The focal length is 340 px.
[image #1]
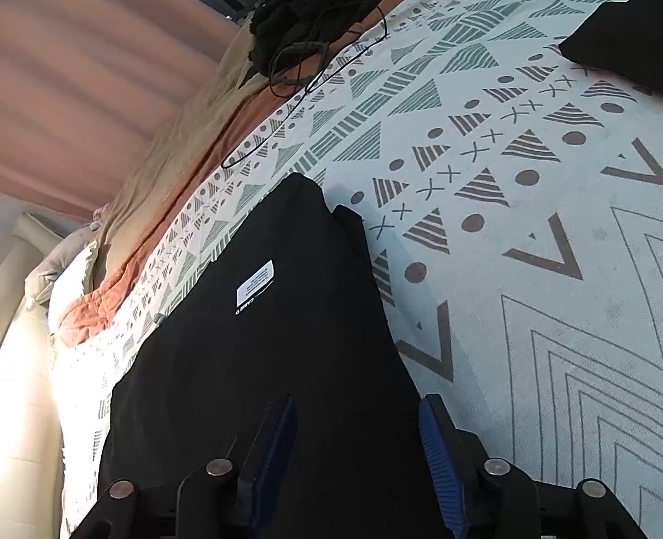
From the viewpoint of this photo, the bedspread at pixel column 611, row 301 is 4.8 inches away.
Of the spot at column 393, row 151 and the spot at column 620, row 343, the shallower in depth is the spot at column 620, row 343.
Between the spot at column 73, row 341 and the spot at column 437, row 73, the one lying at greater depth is the spot at column 73, row 341.
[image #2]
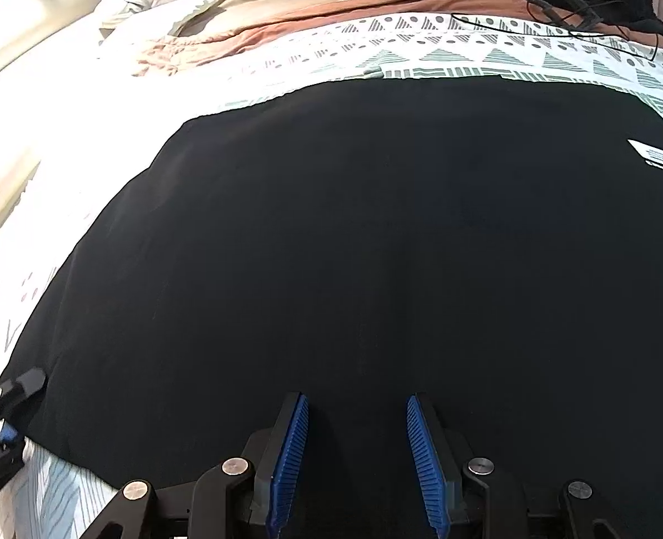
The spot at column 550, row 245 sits 6.1 inches from the camera.
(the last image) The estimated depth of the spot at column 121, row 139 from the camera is 21.6 inches.
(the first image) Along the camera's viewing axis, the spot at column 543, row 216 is 6.7 inches out.
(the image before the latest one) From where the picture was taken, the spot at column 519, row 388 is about 5.3 inches away.
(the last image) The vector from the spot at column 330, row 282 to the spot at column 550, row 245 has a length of 4.5 inches.
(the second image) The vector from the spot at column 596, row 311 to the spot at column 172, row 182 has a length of 11.9 inches.
